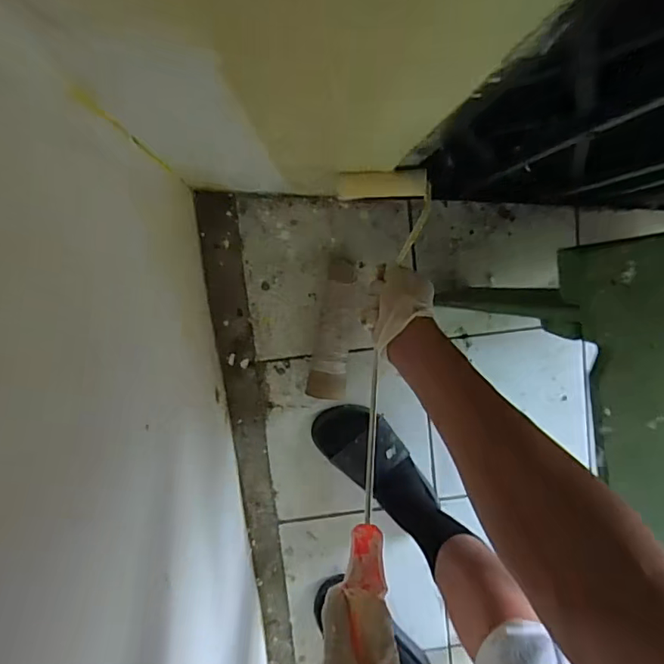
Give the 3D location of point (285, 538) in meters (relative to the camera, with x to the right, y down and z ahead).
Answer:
(-0.085, 0.378, 0.946)

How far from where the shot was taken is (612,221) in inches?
36.95

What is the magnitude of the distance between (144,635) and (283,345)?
0.552 metres

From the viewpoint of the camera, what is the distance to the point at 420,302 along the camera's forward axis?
489mm

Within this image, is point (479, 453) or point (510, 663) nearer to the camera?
point (479, 453)

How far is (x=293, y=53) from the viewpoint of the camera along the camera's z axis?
0.592m

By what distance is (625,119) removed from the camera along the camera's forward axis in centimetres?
45.1

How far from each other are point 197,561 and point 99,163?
0.429m

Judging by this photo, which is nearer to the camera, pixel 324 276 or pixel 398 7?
pixel 398 7

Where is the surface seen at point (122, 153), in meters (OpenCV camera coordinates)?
(-0.207, -0.176, 0.510)

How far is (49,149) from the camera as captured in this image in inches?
17.39

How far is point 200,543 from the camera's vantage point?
59.1 cm

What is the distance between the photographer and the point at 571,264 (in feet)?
1.760

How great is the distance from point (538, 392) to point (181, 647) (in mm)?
725

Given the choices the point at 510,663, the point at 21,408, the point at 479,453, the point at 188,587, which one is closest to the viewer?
the point at 21,408

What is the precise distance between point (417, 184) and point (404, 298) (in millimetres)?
229

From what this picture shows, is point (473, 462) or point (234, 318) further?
point (234, 318)

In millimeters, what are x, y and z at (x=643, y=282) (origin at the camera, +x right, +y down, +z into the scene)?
(313, -50, 519)

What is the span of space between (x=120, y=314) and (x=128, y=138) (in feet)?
0.578

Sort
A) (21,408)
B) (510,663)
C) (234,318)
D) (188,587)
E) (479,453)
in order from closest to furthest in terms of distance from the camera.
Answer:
1. (21,408)
2. (479,453)
3. (510,663)
4. (188,587)
5. (234,318)

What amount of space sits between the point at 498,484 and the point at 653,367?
27.4 cm

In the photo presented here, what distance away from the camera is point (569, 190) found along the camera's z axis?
73.3cm

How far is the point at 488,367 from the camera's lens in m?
0.948
